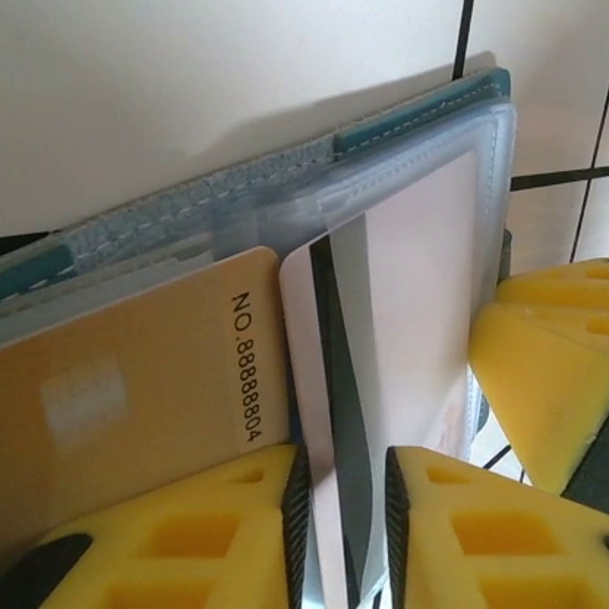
Q1. I want a half-size crop that excludes the grey card @ (407, 287). Which half do I discard, right or left?
(A) left
(B) right
A1. B

Q2. If you removed whichever of the orange card @ (65, 419) or the grey card @ (407, 287) is further left in the image, which would remain?
(A) the grey card
(B) the orange card
A2. A

Q3. Reading the picture upward from its lower edge, which comes last, the orange card @ (65, 419) or the grey card @ (407, 287)?
(A) the orange card
(B) the grey card
A3. B

